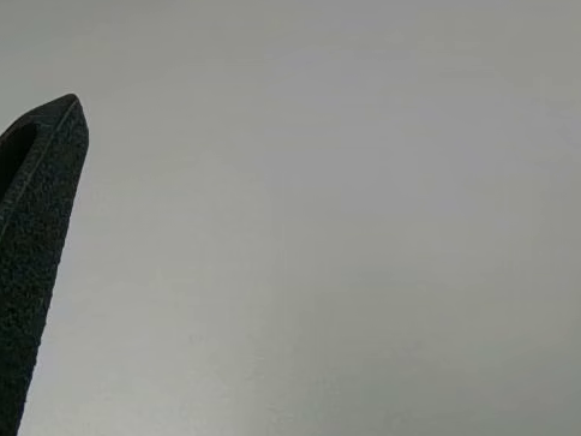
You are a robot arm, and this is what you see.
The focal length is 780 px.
Point x=505, y=236 appears at a camera distance of 10.7 in.
Seen from the camera, point x=539, y=327 lies at a depth of 9.7 in.
Seen from the camera, point x=245, y=286 lies at a depth of 10.7 in.
